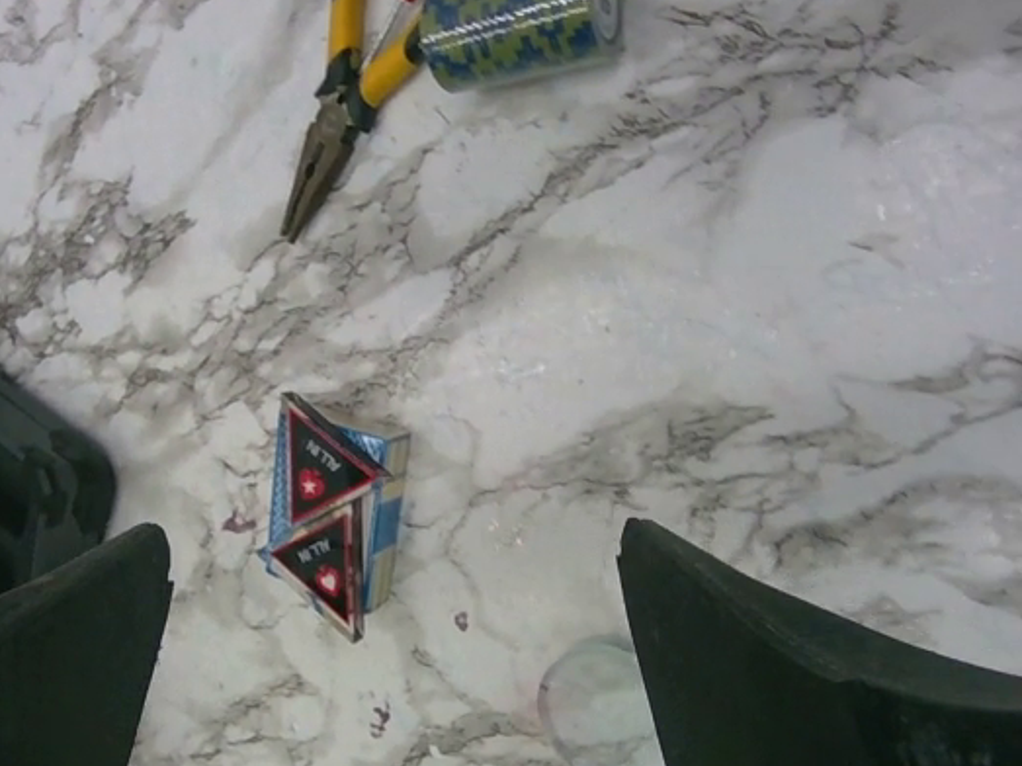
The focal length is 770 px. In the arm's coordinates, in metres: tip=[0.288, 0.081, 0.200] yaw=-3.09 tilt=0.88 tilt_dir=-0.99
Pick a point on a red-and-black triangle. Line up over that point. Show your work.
Red-and-black triangle: pixel (329, 471)
Going straight down, the gripper lands at: (656, 424)
Error right in the picture ≈ -0.145 m
Error up in the picture ≈ -0.027 m
Picture right, in the arm's axes = (cos(yaw), sin(yaw)) = (cos(-3.09), sin(-3.09)) = (-0.999, -0.052)
Picture up, in the arm's axes = (-sin(yaw), cos(yaw)) = (0.052, -0.999)
Move = error right × picture right + error up × picture up = -0.145 × (-0.999, -0.052) + (-0.027) × (0.052, -0.999) = (0.143, 0.035) m
Target = tip + move = (0.288, 0.081) + (0.143, 0.035) = (0.431, 0.116) m
Distance to move = √(0.143² + 0.035²) = 0.147 m
Lined up before moving (within 0.02 m)? 0.147 ≥ 0.02, so no
